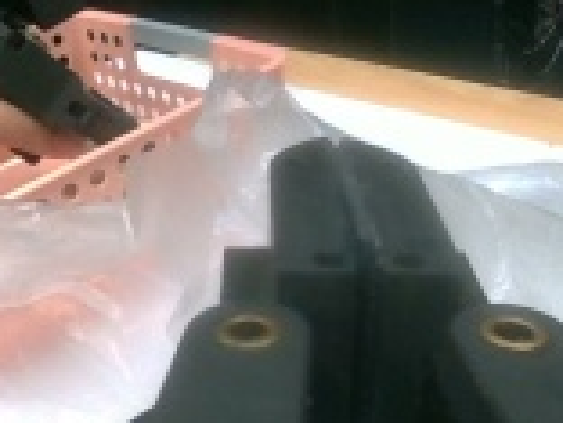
The z-distance from the camera to the point at (489, 19) is 175 centimeters.
The point at (175, 37) and the point at (550, 9) are 160 centimeters apart.
The distance from the camera to the point at (294, 81) is 62 centimeters.
The distance from the camera to the point at (23, 88) is 39 centimeters.
Relative to the camera, the point at (550, 9) sits at a depth of 186 centimeters.
The camera depth at the point at (503, 52) is 184 centimeters.
Between the point at (27, 77) and the point at (175, 37), the object deeper in the scene is the point at (175, 37).
